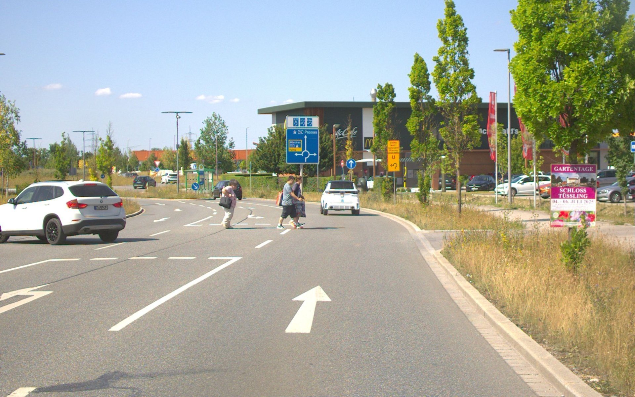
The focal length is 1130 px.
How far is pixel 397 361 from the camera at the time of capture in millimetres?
9375

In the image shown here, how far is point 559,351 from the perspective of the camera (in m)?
9.47

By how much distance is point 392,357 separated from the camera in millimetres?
9691

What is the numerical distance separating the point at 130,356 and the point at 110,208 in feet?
59.1

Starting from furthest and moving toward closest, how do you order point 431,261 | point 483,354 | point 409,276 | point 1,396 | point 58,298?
point 431,261
point 409,276
point 58,298
point 483,354
point 1,396

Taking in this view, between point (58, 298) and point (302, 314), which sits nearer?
point (302, 314)

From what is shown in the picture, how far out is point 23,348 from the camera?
1017cm

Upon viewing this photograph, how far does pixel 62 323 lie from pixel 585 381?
5.97 m

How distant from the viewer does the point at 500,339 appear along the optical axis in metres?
10.8

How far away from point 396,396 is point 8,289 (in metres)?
9.02

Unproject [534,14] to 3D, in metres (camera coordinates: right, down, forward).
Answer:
(2.94, -2.41, 15.21)

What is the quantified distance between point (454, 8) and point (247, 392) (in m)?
28.8

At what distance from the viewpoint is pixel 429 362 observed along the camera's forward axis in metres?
9.43

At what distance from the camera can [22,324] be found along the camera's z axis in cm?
1191

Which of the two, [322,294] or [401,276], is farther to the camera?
[401,276]

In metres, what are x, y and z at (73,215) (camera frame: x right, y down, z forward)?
(-5.79, 0.51, 27.11)

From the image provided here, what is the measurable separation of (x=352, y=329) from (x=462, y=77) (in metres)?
25.1

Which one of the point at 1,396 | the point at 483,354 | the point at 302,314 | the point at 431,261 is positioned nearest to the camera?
the point at 1,396

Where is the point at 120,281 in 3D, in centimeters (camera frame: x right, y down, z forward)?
(-286, 127, 1665)

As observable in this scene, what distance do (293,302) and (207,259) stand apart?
295 inches

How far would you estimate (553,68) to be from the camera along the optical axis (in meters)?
15.0

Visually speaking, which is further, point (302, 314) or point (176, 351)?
point (302, 314)

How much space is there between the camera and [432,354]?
974 centimetres
